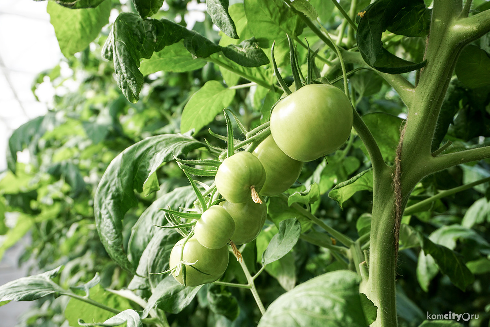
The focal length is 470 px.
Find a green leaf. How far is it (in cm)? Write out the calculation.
Pixel: (129, 181)
Edge pixels: (100, 239), (162, 135)
Apparent size = √((162 - 100)² + (239 - 135)²) = 121 px
Physical size ≈ 13.1 cm
Distance = focal length · physical size / apparent size = 470 · 13.1 / 121 = 50.9 cm
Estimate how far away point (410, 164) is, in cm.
43.8
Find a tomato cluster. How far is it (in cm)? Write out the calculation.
Pixel: (262, 177)
Edge pixels: (177, 279), (337, 88)
Apparent size = √((337 - 177)² + (279 - 88)²) = 249 px
Physical size ≈ 19.4 cm
Distance = focal length · physical size / apparent size = 470 · 19.4 / 249 = 36.6 cm
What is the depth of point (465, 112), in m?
0.67
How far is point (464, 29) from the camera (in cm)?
41.2
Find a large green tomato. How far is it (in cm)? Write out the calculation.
Pixel: (311, 122)
Edge pixels: (275, 142), (350, 101)
Apparent size = √((350 - 275)² + (142 - 101)²) = 85 px
Physical size ≈ 6.3 cm
Distance = focal length · physical size / apparent size = 470 · 6.3 / 85 = 34.8 cm
